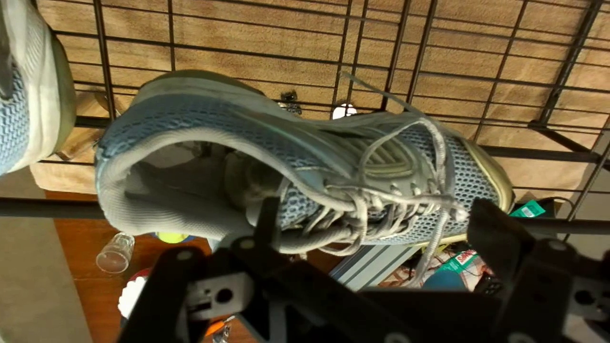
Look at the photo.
Q1. Is pixel (36, 140) in front of pixel (484, 45), as seen from the camera?
A1. Yes

Q2. Determine whether pixel (357, 232) is positioned farther from the camera than pixel (34, 307).
A2. No

Q3. Nearer to camera: pixel (197, 312), or pixel (548, 126)?
A3. Pixel (197, 312)

Q4. How far away does pixel (284, 222) sit from the point where this was shot, in inches?
A4. 6.7in

Q5. Distance from pixel (36, 140) to pixel (484, 45), in inches?
A5. 23.2in

